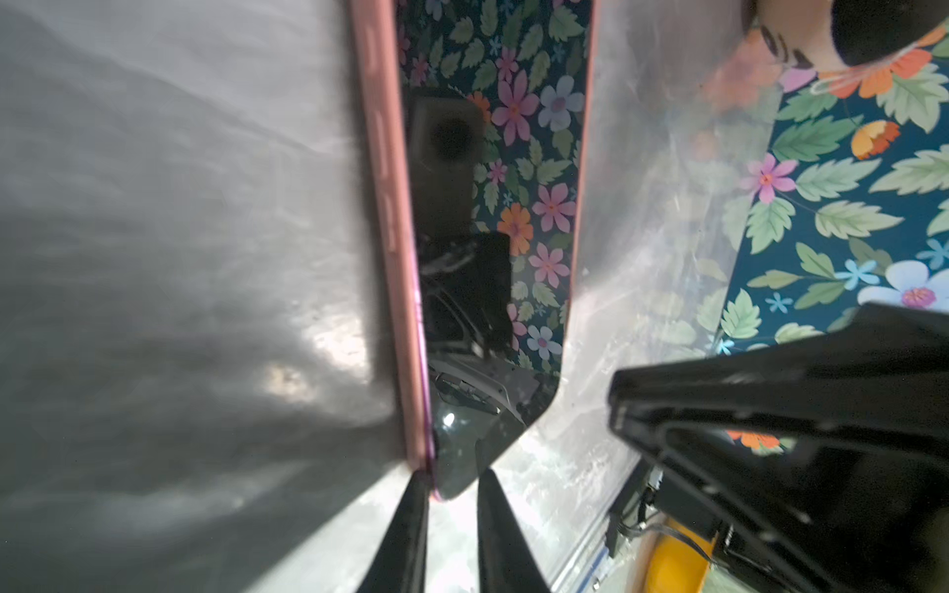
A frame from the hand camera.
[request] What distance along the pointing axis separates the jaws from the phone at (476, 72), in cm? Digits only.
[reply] 5.3
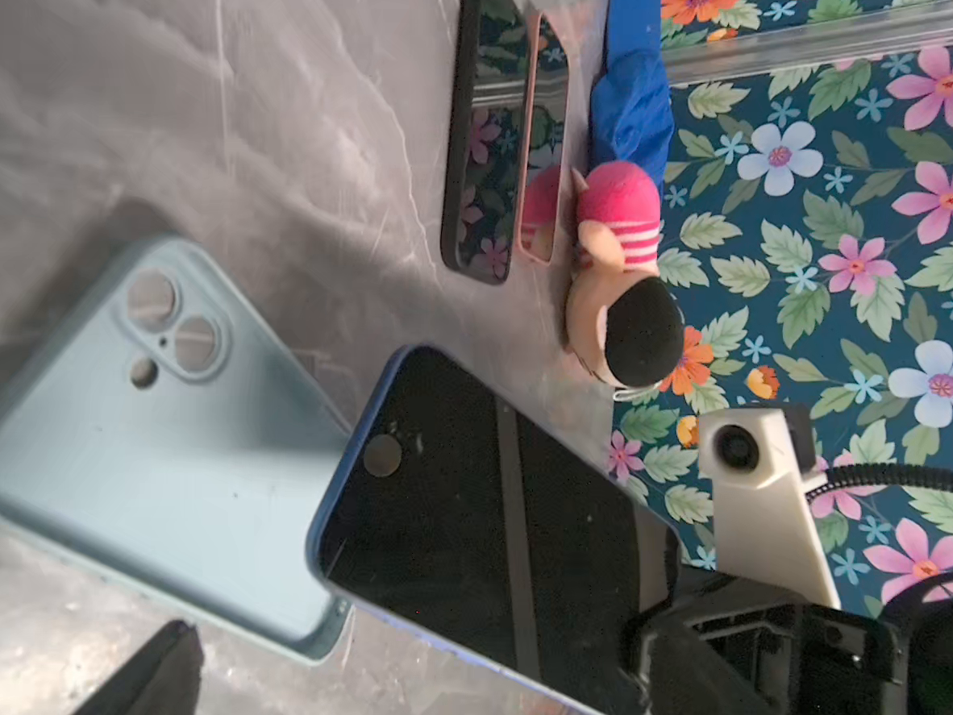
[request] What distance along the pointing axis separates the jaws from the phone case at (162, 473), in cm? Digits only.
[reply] 6.0
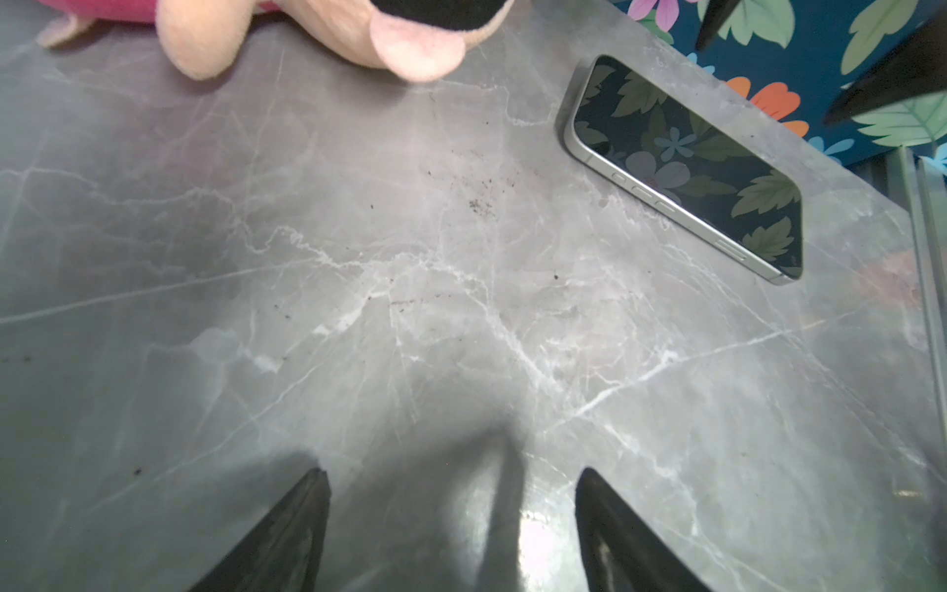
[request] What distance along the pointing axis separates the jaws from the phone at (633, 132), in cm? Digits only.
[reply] 12.8
